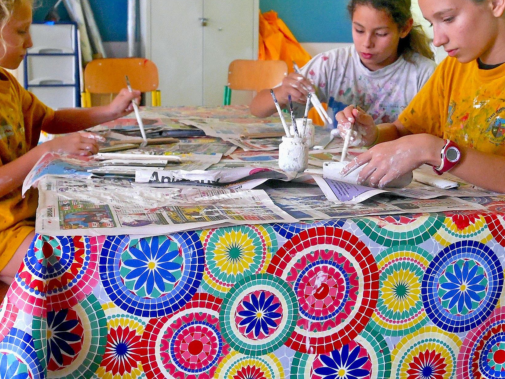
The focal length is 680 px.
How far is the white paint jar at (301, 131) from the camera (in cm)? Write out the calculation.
Edges: (309, 118), (309, 148)
Real span across the line of sight ≈ 6.9 cm
Span in pixels = 148 - 118 = 30 px
Distance = focal length × real span / span in pixels = 680 × 6.9 / 30 = 156.4 cm
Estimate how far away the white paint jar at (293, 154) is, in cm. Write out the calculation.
Edges: (293, 136), (293, 171)
Real span across the line of sight ≈ 7.4 cm
Span in pixels = 171 - 136 = 35 px
Distance = focal length × real span / span in pixels = 680 × 7.4 / 35 = 143.8 cm
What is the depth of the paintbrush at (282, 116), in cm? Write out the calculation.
Edges: (270, 91), (290, 137)
Real span across the line of sight ≈ 11.0 cm
Span in pixels = √((290 - 270)² + (137 - 91)²) = 50 px
Distance = focal length × real span / span in pixels = 680 × 11.0 / 50 = 149.6 cm
